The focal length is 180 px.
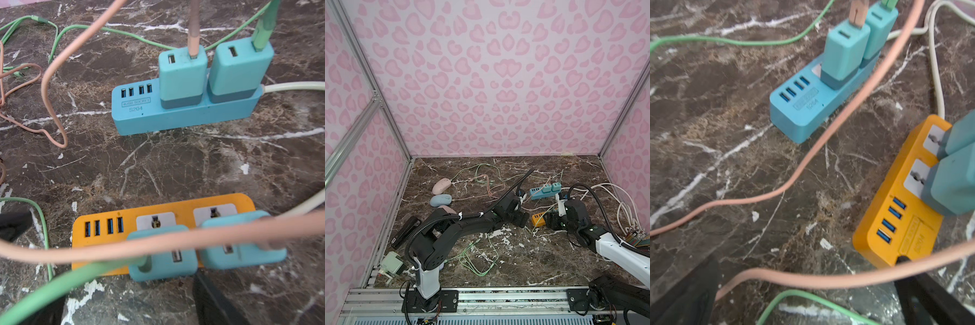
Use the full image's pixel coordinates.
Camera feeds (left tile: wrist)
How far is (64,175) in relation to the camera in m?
0.210

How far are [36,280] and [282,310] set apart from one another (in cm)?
22.4

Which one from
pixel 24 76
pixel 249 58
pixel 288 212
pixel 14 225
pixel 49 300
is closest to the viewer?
pixel 49 300

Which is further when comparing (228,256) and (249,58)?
(249,58)

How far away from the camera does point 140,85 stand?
0.218 meters

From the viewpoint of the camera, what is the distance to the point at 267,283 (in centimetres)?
17.2

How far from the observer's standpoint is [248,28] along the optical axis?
28.7 cm

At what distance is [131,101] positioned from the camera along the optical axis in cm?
21.0

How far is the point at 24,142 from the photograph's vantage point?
0.755 ft

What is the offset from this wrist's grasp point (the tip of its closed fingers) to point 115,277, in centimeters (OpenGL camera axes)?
(-2.9, -5.3, -7.7)

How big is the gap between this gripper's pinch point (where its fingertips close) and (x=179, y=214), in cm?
7.7

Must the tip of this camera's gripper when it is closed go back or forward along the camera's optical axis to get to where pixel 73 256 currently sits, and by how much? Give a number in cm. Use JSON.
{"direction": "back", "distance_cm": 2.6}

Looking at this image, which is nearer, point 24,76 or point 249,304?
point 249,304

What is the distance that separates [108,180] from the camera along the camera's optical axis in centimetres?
20.7

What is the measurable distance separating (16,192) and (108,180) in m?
0.124

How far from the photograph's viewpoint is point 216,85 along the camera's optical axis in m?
0.182

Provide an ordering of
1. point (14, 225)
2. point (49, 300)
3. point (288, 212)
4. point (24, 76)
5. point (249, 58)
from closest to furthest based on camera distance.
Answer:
point (49, 300) → point (14, 225) → point (249, 58) → point (288, 212) → point (24, 76)

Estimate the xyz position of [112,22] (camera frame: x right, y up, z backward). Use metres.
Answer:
(-0.091, 0.236, -0.316)

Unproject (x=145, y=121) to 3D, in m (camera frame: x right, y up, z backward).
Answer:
(-0.021, 0.044, -0.210)

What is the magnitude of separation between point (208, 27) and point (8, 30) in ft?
1.276

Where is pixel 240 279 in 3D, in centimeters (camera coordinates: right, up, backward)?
(6.5, -9.4, -17.3)

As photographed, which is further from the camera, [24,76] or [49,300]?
[24,76]

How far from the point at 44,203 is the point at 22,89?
203 millimetres

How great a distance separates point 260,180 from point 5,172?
307mm

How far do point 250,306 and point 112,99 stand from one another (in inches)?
8.97

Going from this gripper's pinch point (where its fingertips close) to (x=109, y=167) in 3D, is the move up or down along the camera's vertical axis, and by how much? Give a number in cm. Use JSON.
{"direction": "up", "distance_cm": 4.6}

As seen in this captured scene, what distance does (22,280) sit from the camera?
0.550ft
